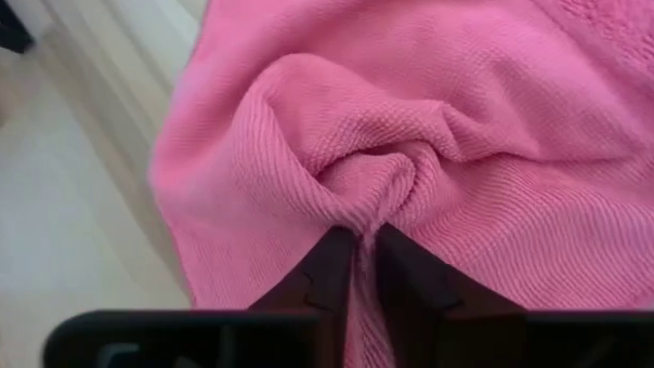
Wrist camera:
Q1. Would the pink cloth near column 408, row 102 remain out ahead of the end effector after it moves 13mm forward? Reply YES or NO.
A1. YES

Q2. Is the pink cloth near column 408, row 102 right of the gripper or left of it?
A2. right

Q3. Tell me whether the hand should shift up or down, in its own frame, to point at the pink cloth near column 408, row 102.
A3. up

